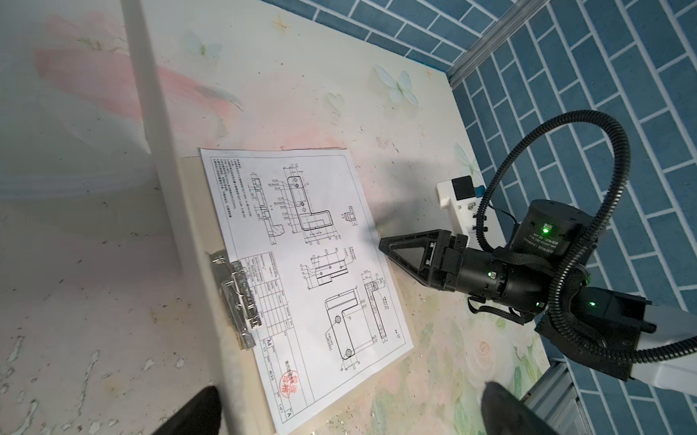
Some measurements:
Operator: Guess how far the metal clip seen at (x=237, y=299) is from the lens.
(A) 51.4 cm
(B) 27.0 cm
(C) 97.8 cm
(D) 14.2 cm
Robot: (B)
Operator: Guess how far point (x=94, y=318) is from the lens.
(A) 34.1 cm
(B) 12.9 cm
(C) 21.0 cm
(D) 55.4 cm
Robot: (C)
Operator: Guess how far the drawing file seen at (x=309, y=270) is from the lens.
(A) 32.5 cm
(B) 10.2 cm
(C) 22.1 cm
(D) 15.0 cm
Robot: (A)
